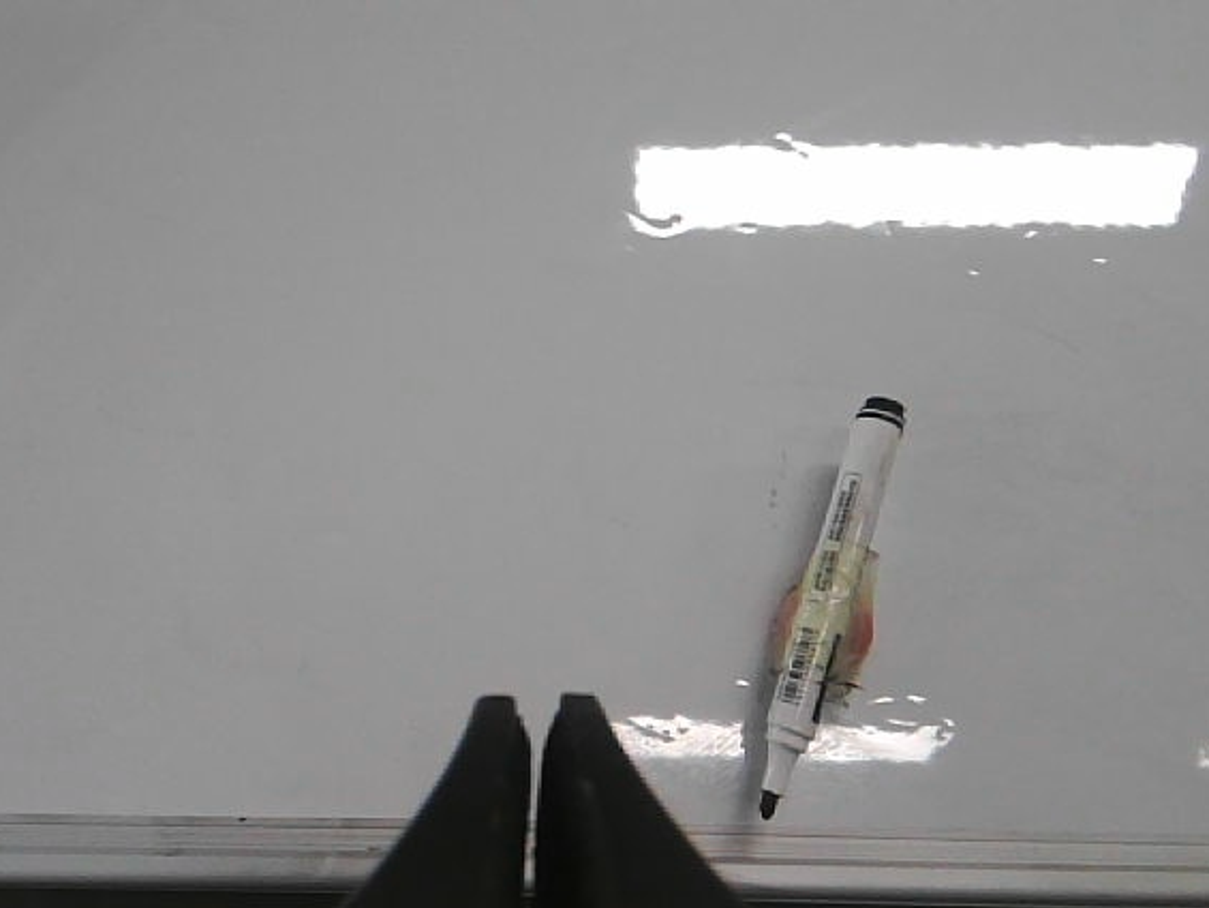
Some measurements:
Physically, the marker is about 5.4 inches in length.
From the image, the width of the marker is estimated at 0.6 inches.
